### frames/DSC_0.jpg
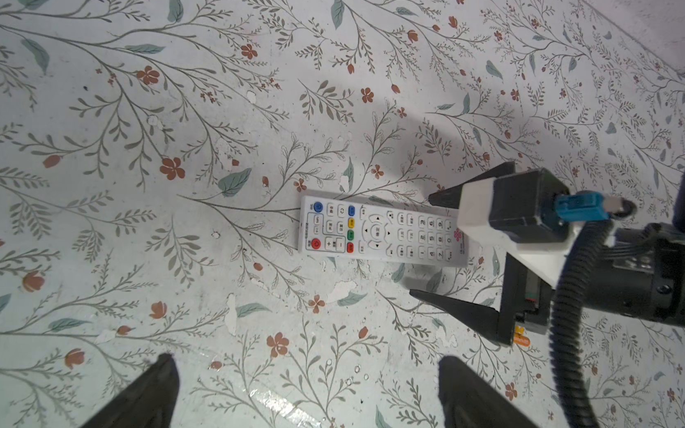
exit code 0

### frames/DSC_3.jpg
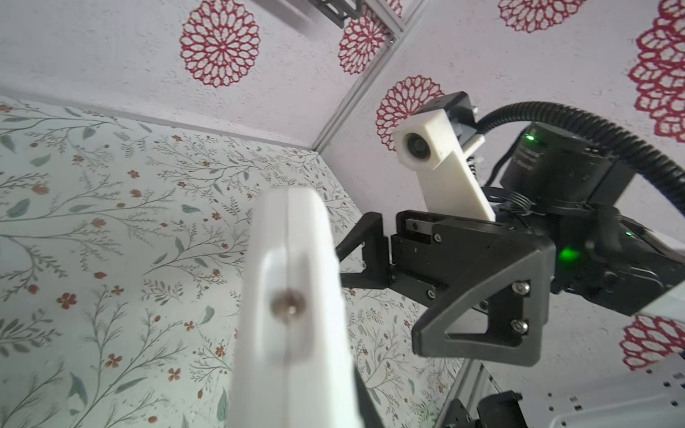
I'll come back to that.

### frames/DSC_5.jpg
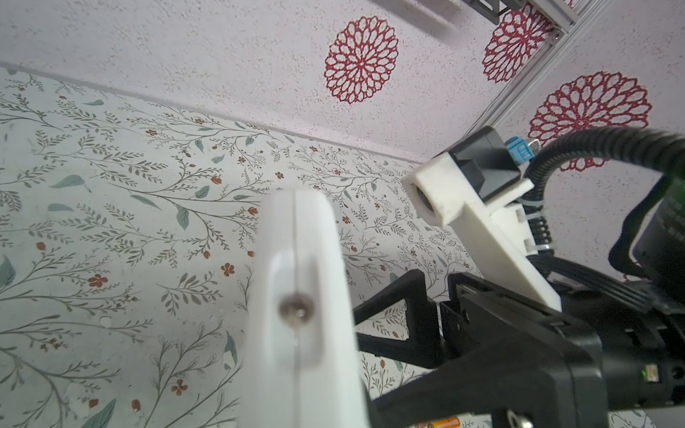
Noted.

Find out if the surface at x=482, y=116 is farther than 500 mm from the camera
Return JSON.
{"result": true}
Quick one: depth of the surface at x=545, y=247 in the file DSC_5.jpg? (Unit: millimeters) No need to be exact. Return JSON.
{"result_mm": 163}
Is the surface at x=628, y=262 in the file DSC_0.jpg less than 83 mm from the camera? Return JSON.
{"result": false}
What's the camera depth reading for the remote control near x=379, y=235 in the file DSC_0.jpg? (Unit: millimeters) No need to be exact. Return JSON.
{"result_mm": 264}
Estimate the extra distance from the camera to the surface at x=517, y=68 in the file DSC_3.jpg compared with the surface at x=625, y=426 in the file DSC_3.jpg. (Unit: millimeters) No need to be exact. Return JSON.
{"result_mm": 322}
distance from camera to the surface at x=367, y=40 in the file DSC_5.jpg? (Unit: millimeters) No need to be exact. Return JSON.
{"result_mm": 585}
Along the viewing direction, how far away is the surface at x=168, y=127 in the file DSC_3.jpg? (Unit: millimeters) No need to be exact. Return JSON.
{"result_mm": 534}
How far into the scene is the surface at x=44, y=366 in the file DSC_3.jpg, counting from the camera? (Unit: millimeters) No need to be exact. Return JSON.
{"result_mm": 225}
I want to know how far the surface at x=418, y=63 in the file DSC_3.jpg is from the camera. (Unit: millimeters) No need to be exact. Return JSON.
{"result_mm": 816}
